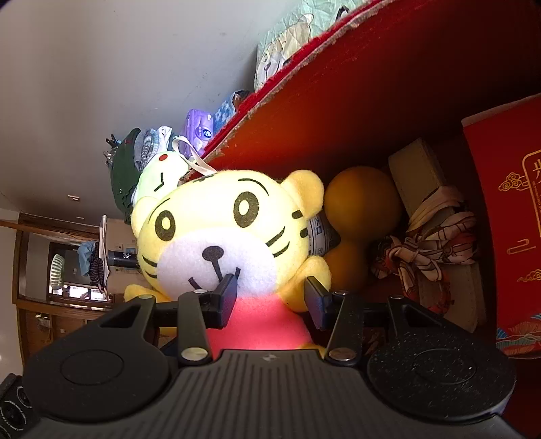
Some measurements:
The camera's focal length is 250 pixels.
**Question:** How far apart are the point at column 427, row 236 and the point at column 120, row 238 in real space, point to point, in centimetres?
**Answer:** 121.9

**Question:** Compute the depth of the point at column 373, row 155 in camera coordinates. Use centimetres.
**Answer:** 18.2

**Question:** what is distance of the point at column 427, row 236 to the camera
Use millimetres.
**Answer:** 139

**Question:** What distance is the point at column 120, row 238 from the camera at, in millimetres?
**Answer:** 1045

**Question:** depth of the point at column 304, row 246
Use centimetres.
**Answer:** 17.3

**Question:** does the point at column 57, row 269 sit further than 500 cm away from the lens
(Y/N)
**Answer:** N

